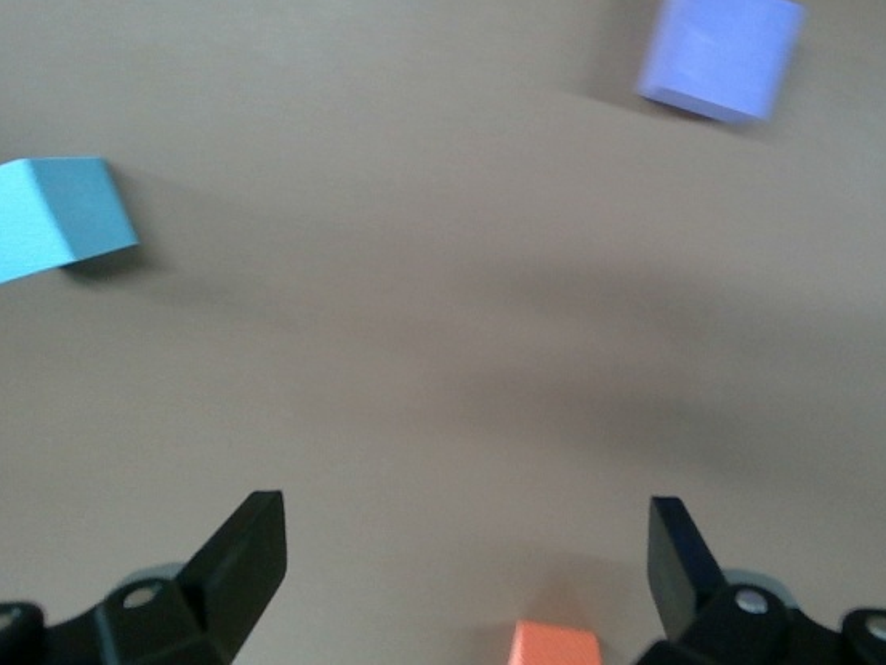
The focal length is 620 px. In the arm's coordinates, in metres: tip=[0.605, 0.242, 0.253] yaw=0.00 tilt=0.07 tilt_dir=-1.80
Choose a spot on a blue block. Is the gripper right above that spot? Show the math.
Blue block: at (63, 215)
Where the gripper would land: (499, 302)
Error right in the image ≈ -0.246 m
Error up in the image ≈ 0.066 m
Image right, in the arm's axes = (cos(yaw), sin(yaw)) = (cos(0.00), sin(0.00)) = (1.000, 0.000)
Image up, in the arm's axes = (-sin(yaw), cos(yaw)) = (0.000, 1.000)
Move = error right · image right + error up · image up = -0.246 · (1.000, 0.000) + 0.066 · (0.000, 1.000) = (-0.246, 0.066) m
New position = tip + move = (0.605, 0.242) + (-0.246, 0.066) = (0.359, 0.308) m
Length of the move = √((-0.246)² + 0.066²) = 0.255 m
Lined up (within 0.02 m)? 0.255 ≥ 0.02, so no
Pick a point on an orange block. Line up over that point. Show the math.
Orange block: at (582, 641)
Where the gripper would land: (499, 302)
Error right in the image ≈ 0.057 m
Error up in the image ≈ -0.264 m
Image right, in the arm's axes = (cos(yaw), sin(yaw)) = (cos(0.00), sin(0.00)) = (1.000, 0.000)
Image up, in the arm's axes = (-sin(yaw), cos(yaw)) = (0.000, 1.000)
Move = error right · image right + error up · image up = 0.057 · (1.000, 0.000) + (-0.264) · (0.000, 1.000) = (0.057, -0.264) m
New position = tip + move = (0.605, 0.242) + (0.057, -0.264) = (0.662, -0.022) m
Length of the move = √(0.057² + (-0.264)²) = 0.270 m
Lined up before the move (within 0.02 m)? 0.270 ≥ 0.02, so no
